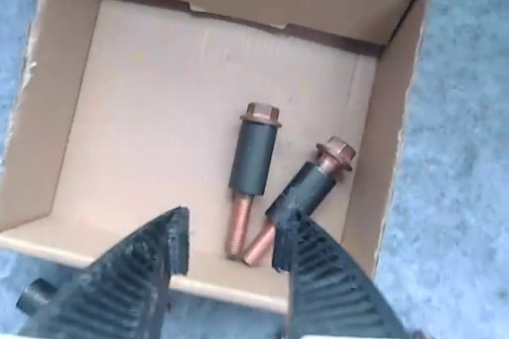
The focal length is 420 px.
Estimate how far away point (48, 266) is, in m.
0.218
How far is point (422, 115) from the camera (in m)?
0.214
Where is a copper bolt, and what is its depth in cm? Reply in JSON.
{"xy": [241, 202], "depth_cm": 20.1}
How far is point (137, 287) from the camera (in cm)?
9.2
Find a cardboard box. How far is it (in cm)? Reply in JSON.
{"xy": [227, 13], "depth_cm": 21.3}
